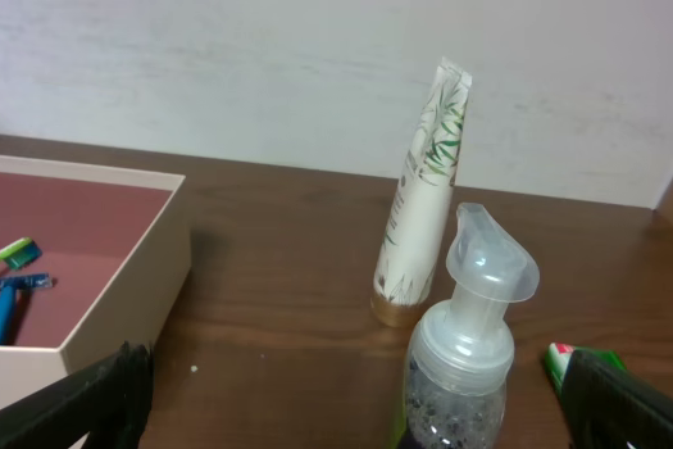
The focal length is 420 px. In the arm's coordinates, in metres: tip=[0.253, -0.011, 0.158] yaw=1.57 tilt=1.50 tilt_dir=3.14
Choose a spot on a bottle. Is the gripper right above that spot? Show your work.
Bottle: at (460, 345)
Where the gripper would land: below the image
Error right in the image ≈ 0.045 m
Error up in the image ≈ 0.058 m
Image right, in the arm's axes = (cos(yaw), sin(yaw)) = (cos(1.57), sin(1.57)) = (0.001, 1.000)
Image up, in the arm's axes = (-sin(yaw), cos(yaw)) = (-1.000, 0.001)
Move = error right * image right + error up * image up = 0.045 * (0.001, 1.000) + 0.058 * (-1.000, 0.001) = (-0.058, 0.045) m
Goal = tip + move = (0.253, -0.011) + (-0.058, 0.045) = (0.195, 0.034) m
Distance to move = sqrt((-0.058)^2 + 0.045^2) = 0.073 m
Lined up (within 0.02 m)? 0.073 >= 0.02, so no
